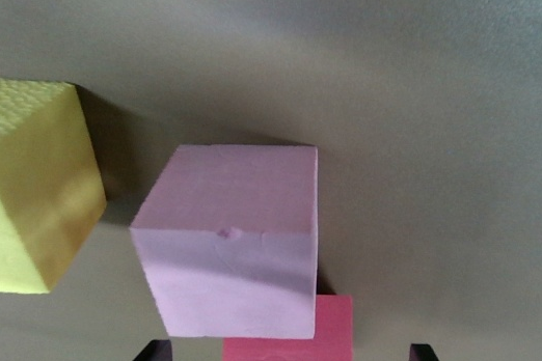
Query: A vertical line starts at the photo's centre and slides sideways. To cross the yellow block at x=42, y=189 before reaching a side edge, which way should it slide, left or right?
Result: Left.
Query: Which way would you flick the pink block at x=224, y=227, right or left from the camera's view, to widen its gap to the yellow block at x=42, y=189?
Result: Right.
